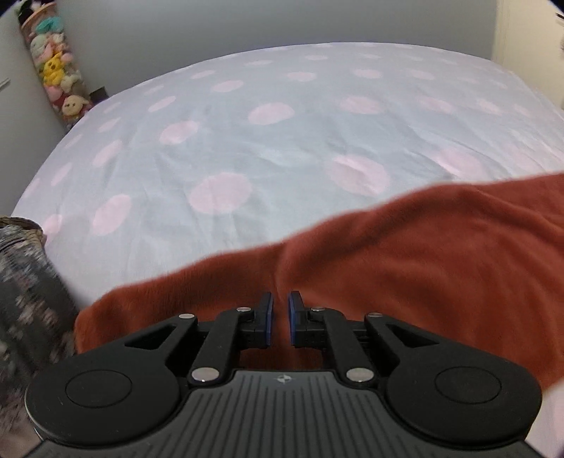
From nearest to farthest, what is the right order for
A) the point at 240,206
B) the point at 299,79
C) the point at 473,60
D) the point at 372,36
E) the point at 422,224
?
the point at 422,224
the point at 240,206
the point at 299,79
the point at 473,60
the point at 372,36

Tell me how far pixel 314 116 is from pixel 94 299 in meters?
0.37

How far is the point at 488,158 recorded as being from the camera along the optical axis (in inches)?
11.03

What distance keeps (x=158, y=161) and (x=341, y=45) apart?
72.3 cm

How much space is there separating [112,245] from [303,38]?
1.54 meters

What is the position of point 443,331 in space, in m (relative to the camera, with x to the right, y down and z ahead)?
(0.104, 0.065, 0.141)

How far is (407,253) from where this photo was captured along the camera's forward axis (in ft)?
0.56

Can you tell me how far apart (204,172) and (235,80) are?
34.3 centimetres

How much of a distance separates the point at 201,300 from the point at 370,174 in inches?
8.37

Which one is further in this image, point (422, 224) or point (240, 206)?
point (240, 206)

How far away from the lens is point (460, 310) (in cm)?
14.7

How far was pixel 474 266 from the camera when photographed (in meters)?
0.16

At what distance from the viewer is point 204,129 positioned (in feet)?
1.21

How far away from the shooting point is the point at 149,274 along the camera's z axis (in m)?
0.21

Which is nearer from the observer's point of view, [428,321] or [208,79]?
[428,321]

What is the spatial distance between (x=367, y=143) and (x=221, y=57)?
2.287 ft

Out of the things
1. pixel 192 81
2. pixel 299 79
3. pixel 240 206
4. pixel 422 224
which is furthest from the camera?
pixel 192 81

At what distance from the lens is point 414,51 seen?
64.8 centimetres

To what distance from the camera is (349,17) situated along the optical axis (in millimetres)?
1105

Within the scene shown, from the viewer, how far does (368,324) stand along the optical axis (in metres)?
0.09

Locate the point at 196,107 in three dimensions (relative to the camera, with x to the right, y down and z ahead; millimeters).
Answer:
(-169, -237, 430)

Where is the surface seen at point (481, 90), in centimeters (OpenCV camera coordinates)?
(49.9, -36.8, 44.9)

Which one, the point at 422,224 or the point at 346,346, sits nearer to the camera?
the point at 346,346
